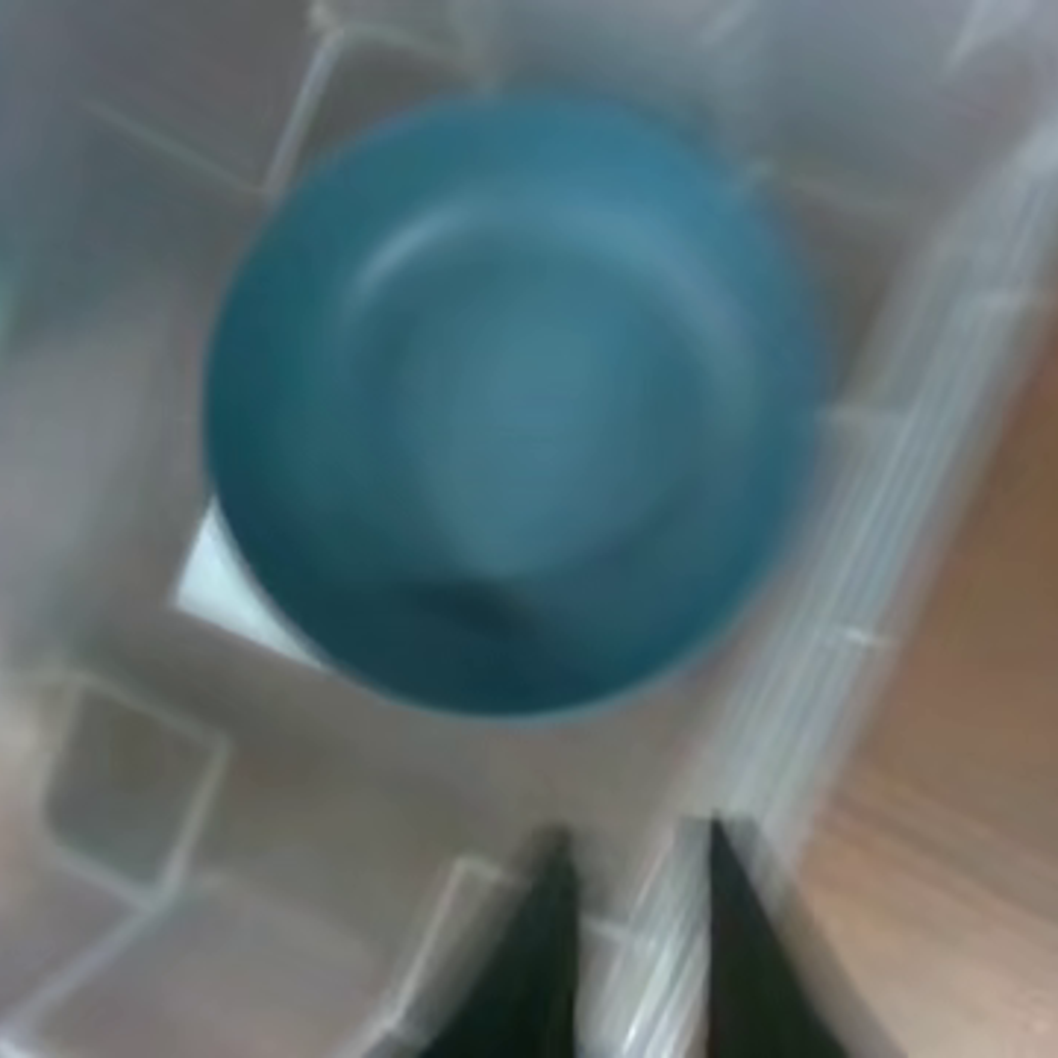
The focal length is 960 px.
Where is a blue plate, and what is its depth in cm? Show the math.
Position in the image: (518, 368)
Endpoints: (461, 713), (563, 102)
Size in the image = √((563 − 461)² + (713 − 102)²) = 619 px
Physical size ≈ 20.6 cm
Depth = focal length × physical size / size in the image = 960 × 20.6 / 619 = 31.9 cm
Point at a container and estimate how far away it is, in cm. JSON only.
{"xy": [74, 836], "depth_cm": 38.7}
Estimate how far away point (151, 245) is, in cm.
38.4
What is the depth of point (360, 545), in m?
0.336
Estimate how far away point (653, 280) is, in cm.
33.7
